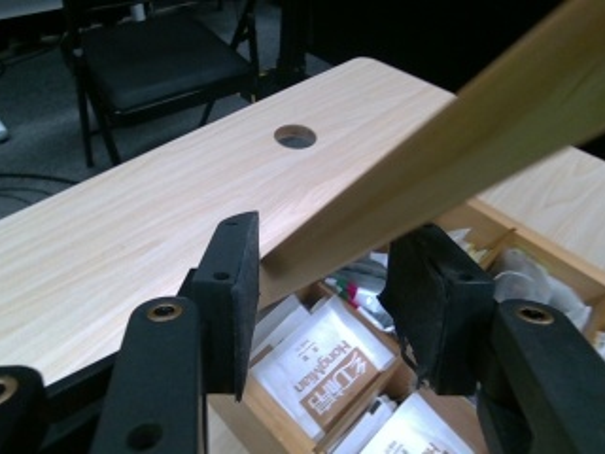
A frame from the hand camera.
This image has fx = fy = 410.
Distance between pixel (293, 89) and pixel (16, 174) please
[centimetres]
117.0
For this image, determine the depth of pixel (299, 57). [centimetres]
160.3
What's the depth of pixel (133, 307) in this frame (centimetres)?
30.8
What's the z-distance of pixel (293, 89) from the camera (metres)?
0.559
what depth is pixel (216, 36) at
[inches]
44.5
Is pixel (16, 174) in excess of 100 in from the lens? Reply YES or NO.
NO
